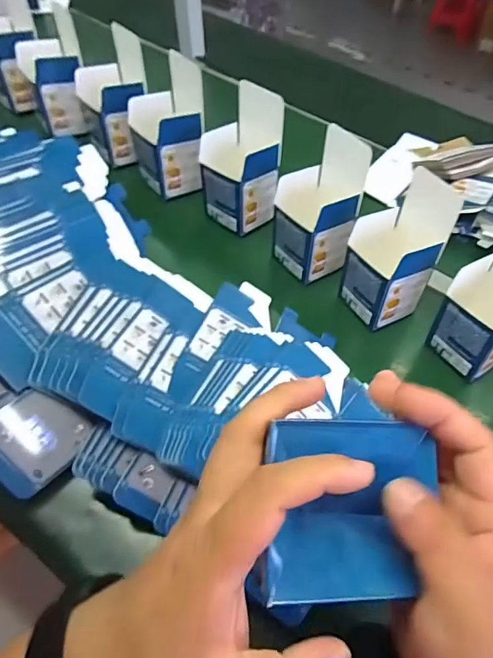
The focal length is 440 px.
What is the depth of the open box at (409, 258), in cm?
56.9
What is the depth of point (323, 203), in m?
0.56
